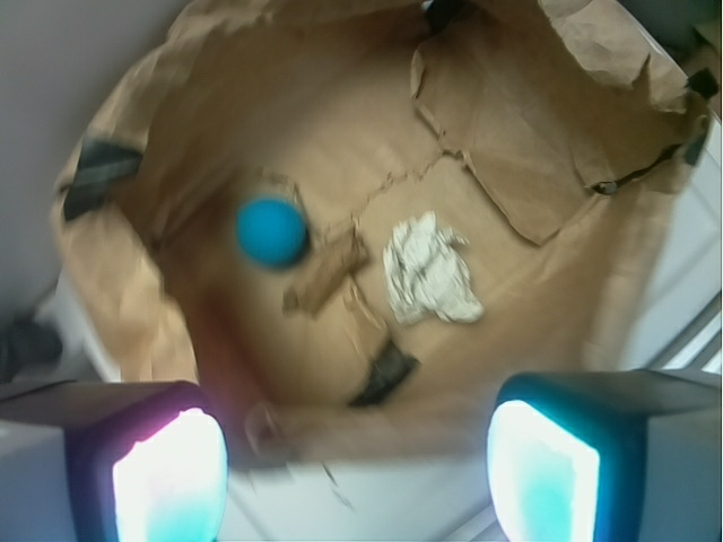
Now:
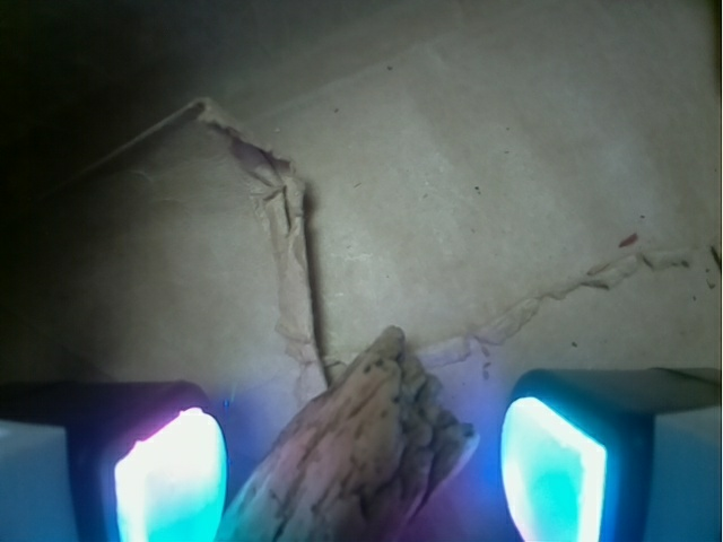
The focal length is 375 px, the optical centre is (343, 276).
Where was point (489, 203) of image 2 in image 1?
[348, 175]
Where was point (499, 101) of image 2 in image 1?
[344, 142]
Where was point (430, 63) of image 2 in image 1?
[320, 134]
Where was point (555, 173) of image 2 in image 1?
[364, 161]
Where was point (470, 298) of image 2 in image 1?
[349, 204]
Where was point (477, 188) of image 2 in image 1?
[343, 172]
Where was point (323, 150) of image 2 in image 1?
[294, 171]
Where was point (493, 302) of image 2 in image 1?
[355, 203]
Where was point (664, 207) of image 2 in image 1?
[397, 163]
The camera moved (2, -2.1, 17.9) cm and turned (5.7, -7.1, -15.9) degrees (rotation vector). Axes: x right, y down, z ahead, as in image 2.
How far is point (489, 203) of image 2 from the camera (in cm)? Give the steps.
Same point in image 1: (348, 175)
Lens distortion: small
Corrected for the turn = (348, 175) rotated by (-5.7, 7.1, 15.9) degrees = (416, 224)
Disparity in x = 416 - 489 = -73 px
Pixels from centre = 416 - 343 = 73 px
Depth = (focal length * move right - pixels from centre * move ahead) / disparity = (375 * 2 - 73 * 17.9) / (-73) = (750 - 1306.7) / (-73) = -556.7 / (-73) = 7.6 cm
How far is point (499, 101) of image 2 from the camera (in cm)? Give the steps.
Same point in image 1: (344, 142)
Lens distortion: small
Corrected for the turn = (344, 142) rotated by (-5.7, 7.1, 15.9) degrees = (421, 192)
Disparity in y = 192 - 101 = 91 px
Pixels from centre = 192 - 276 = -84 px
Depth = (focal length * move down - pixels from centre * move ahead) / disparity = (375 * (-2.1) - (-84) * 17.9) / 91 = (-787.5 - (-1503.6)) / 91 = 716.1 / 91 = 7.9 cm
